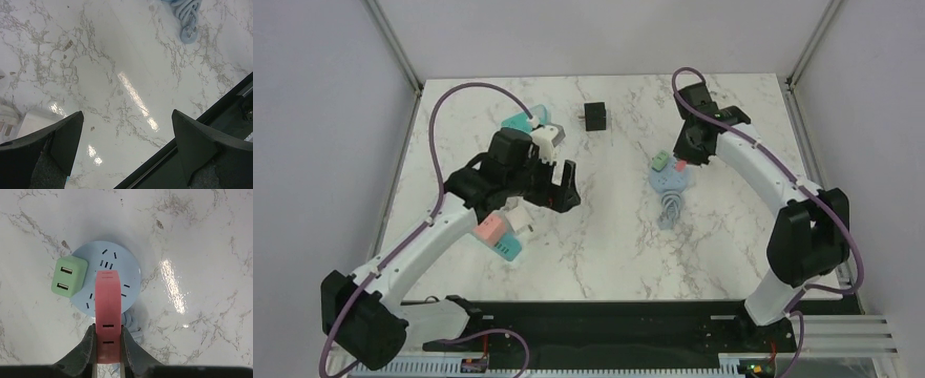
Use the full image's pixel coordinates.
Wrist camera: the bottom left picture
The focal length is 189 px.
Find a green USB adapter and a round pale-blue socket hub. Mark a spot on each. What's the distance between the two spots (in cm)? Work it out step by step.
Green USB adapter: pixel (70, 275), depth ≈ 19.6 cm
Round pale-blue socket hub: pixel (122, 270), depth ≈ 23.3 cm
Gap in the image plane ≈ 5.8 cm
Depth gap = 23.3 - 19.6 = 3.7 cm
Distance = √(gap in the image plane² + depth gap²) = √(5.8² + 3.7²) = 6.9 cm
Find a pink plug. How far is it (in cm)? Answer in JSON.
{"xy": [107, 304], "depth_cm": 11.8}
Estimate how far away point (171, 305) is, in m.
0.269
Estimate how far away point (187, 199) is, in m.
0.225
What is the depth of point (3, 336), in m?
0.323
